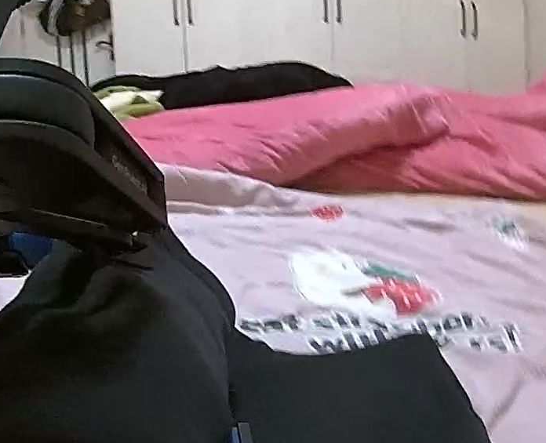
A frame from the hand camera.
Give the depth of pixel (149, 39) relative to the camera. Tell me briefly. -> Roughly 98.7 inches.
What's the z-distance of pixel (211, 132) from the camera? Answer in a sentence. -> It's roughly 33.5 inches from the lens.
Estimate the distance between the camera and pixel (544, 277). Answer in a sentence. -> I'd estimate 19.4 inches.
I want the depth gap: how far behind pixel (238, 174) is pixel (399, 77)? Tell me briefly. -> Just about 71.5 inches.
